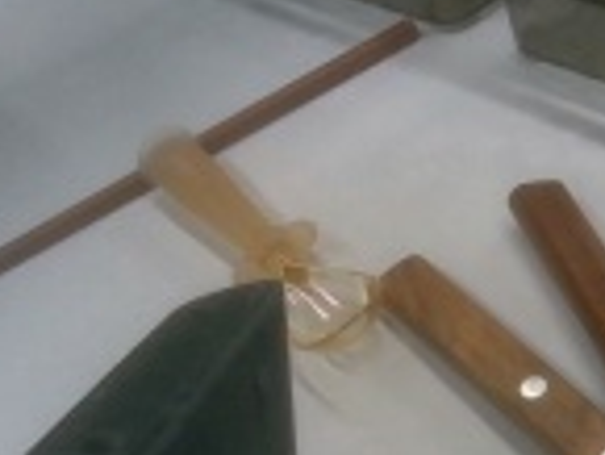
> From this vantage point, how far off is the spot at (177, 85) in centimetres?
37.4 centimeters.
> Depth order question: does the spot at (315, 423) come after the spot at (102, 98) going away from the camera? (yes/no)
No.
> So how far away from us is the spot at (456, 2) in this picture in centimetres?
33.0 centimeters.
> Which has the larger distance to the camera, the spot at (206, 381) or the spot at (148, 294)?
The spot at (148, 294).
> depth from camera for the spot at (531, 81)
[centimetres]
29.5 centimeters.
